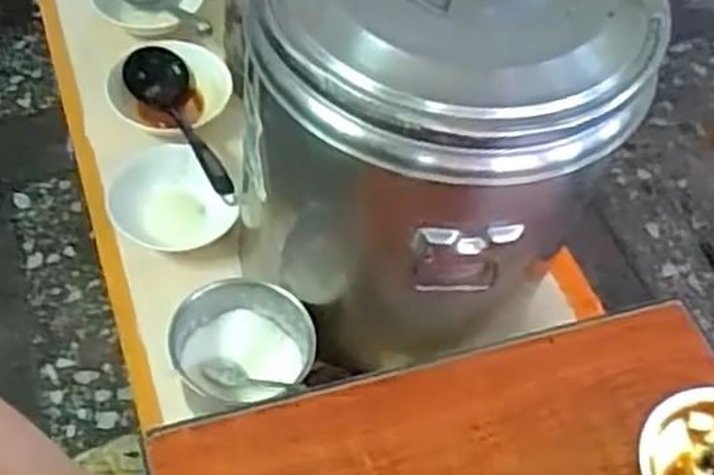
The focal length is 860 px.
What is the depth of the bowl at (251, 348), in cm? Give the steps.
Endpoints: (168, 343), (317, 343)
True size ≈ 16.7 cm
Size in pixels = 317 − 168 = 149 px
Distance from the camera = focal length × true size / size in pixels = 860 × 16.7 / 149 = 96.4 cm
